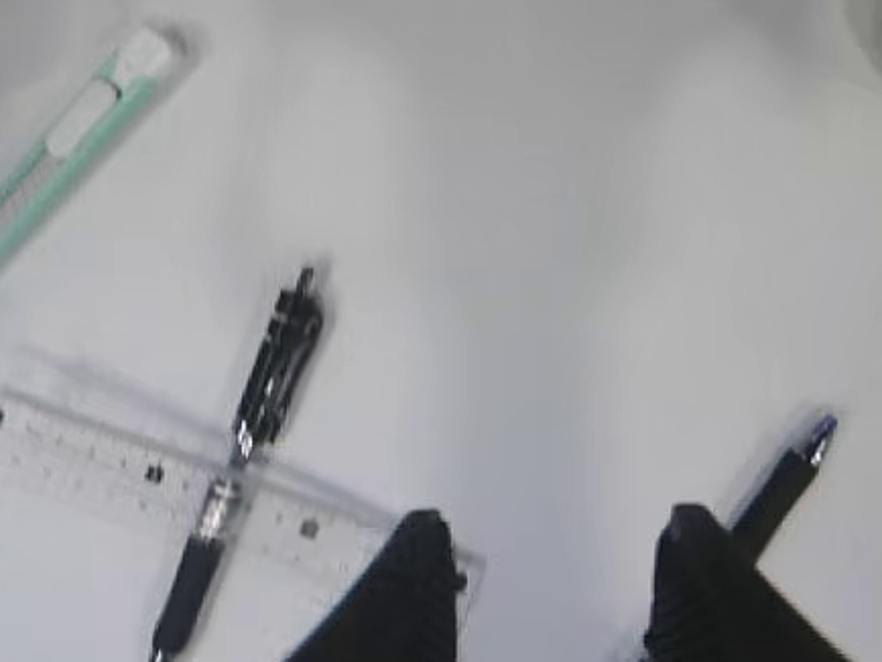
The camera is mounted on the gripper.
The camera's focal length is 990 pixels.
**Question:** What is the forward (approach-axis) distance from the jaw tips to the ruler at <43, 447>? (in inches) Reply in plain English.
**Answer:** For the fingertips to be even with the ruler at <43, 447>, the arm must advance 6.7 inches.

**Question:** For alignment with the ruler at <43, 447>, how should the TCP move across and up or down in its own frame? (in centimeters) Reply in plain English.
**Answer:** The sideways and vertical offset from the gripper's axis to the ruler at <43, 447> is 15.1 centimeters left and 8.9 centimeters down.

